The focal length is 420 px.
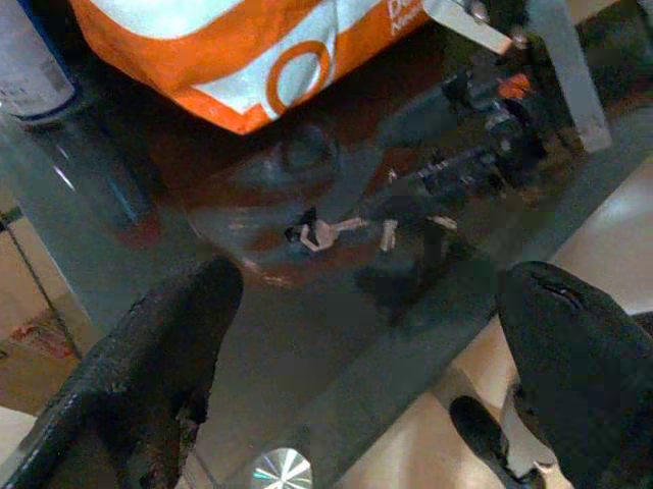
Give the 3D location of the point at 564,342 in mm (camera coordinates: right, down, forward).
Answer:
(43, 18, 75)

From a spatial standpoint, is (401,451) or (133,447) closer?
(133,447)

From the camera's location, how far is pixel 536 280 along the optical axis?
86 mm

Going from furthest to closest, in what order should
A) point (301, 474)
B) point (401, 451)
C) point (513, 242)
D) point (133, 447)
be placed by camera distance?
point (401, 451)
point (513, 242)
point (301, 474)
point (133, 447)

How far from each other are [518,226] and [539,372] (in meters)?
0.166

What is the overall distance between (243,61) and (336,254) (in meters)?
0.140

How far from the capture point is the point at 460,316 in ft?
0.697

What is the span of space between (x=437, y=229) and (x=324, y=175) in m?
0.079

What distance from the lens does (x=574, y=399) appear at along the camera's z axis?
0.071m

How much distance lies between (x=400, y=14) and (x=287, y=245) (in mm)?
209

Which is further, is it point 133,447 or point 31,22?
point 31,22

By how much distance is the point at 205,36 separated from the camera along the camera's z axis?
0.249m

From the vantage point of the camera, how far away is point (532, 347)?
85 millimetres

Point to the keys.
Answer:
[336, 233]

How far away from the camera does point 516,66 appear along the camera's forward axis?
0.161m

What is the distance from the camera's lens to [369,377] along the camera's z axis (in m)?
0.198

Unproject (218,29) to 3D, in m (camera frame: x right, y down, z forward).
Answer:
(-0.066, -0.128, 0.247)

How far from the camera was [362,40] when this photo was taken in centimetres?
30.8
